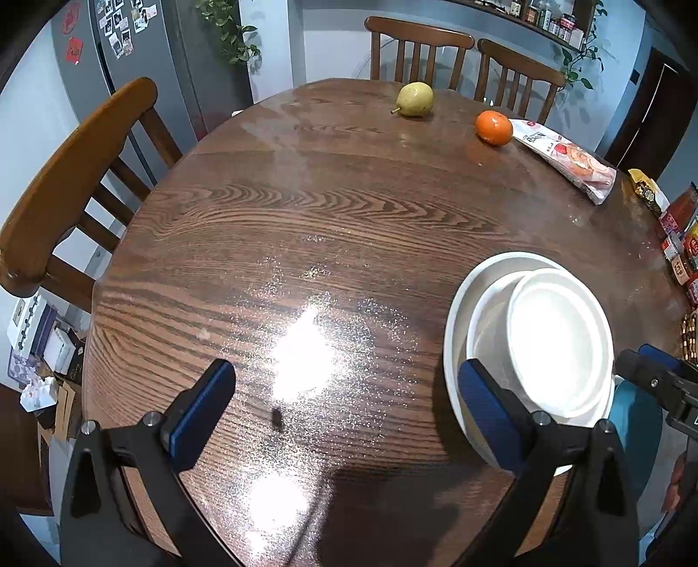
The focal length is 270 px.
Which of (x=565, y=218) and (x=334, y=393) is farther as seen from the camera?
(x=565, y=218)

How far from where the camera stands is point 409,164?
0.28 meters

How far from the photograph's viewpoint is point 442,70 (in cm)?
88.0

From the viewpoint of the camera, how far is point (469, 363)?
101 millimetres

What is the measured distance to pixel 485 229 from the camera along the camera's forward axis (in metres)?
0.24

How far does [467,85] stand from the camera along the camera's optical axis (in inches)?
36.73

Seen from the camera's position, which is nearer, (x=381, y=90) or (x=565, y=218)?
(x=565, y=218)

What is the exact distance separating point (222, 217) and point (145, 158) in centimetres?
123.5

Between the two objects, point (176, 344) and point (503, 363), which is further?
point (176, 344)

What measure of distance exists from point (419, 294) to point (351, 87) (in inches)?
17.77

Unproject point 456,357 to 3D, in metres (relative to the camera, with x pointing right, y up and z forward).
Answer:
(0.053, -0.036, 0.122)

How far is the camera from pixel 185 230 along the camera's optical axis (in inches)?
9.03

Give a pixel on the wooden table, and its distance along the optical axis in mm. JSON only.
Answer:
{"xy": [306, 227], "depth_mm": 231}

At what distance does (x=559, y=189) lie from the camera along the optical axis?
0.29m

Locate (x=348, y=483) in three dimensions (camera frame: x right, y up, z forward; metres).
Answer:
(-0.001, -0.124, 0.134)

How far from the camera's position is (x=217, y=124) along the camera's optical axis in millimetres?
944

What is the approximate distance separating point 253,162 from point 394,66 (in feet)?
3.60
